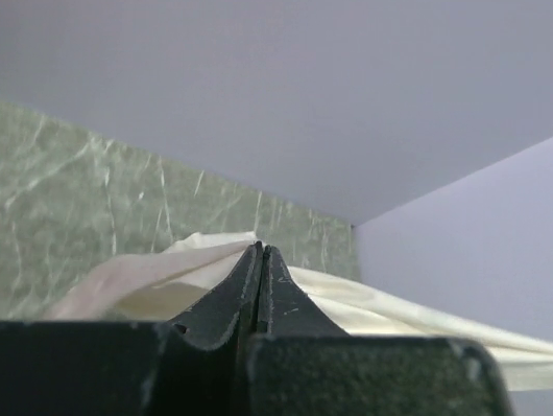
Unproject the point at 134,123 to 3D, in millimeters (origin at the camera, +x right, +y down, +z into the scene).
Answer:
(-228, -135, 655)

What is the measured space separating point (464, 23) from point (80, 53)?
51.4cm

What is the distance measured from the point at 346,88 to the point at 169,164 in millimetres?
336

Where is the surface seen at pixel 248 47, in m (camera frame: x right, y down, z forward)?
(-0.037, -0.216, 0.550)

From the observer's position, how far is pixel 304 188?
0.91 meters

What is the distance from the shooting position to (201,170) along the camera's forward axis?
787 mm

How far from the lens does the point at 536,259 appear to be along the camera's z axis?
2.602ft

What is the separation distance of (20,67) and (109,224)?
23.8cm

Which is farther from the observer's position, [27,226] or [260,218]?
[260,218]

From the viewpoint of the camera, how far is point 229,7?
49.4cm

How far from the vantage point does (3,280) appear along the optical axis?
0.48 metres

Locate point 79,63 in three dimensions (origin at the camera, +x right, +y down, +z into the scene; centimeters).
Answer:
(-26.1, -19.2, 53.9)

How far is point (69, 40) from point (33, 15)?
0.147ft

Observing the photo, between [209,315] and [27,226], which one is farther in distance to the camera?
[27,226]

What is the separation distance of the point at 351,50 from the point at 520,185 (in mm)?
522

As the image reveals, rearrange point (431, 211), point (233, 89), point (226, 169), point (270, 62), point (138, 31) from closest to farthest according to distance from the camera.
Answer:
point (138, 31), point (270, 62), point (233, 89), point (226, 169), point (431, 211)

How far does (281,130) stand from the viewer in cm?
71.6

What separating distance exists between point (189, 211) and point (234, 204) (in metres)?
0.11

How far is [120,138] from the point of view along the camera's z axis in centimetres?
68.0

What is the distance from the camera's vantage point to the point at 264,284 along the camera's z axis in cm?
10.5

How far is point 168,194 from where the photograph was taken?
2.317 feet

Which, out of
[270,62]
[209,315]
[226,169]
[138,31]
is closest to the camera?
[209,315]
